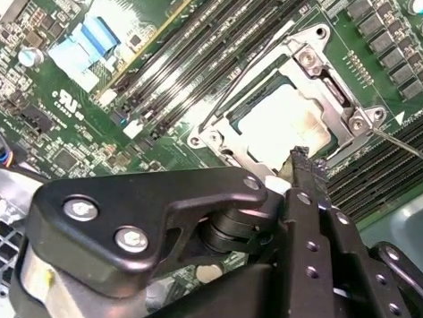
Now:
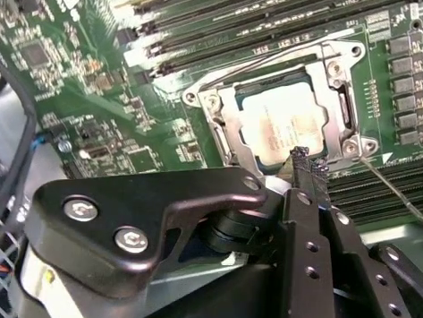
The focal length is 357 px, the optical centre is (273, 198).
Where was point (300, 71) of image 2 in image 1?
[277, 75]
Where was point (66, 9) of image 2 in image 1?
[71, 114]
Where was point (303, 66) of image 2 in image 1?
[277, 70]
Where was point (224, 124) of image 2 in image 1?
[231, 152]
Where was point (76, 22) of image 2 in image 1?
[82, 121]
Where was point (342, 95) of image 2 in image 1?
[326, 79]
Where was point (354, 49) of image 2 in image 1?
[318, 32]
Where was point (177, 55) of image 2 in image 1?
[167, 110]
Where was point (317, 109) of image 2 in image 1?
[309, 103]
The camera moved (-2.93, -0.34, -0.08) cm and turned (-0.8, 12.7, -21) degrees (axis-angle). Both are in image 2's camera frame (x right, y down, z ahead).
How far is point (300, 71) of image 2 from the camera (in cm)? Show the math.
Match in image 1: (277, 75)
Lens distortion: small
Corrected for the turn = (277, 75) rotated by (0.8, -12.7, 21) degrees = (244, 64)
Parallax in x = 244 − 300 = -56 px
Pixels from centre = 244 − 273 = -29 px
Depth = (focal length × move right − pixels from centre × move ahead) ÷ parallax = (357 × (-2.93) − (-29) × (-0.08)) ÷ (-56) = (-1046.01 − 2.32) ÷ (-56) = -1048.33 ÷ (-56) = 18.7 cm
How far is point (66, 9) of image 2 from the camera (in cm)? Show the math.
Match in image 1: (71, 114)
Lens distortion: small
Corrected for the turn = (71, 114) rotated by (0.8, -12.7, 21) degrees = (6, 1)
Parallax in x = 6 − 66 = -60 px
Pixels from centre = 6 − 273 = -267 px
Depth = (focal length × move right − pixels from centre × move ahead) ÷ parallax = (357 × (-2.93) − (-267) × (-0.08)) ÷ (-60) = (-1046.01 − 21.36) ÷ (-60) = -1067.37 ÷ (-60) = 17.8 cm
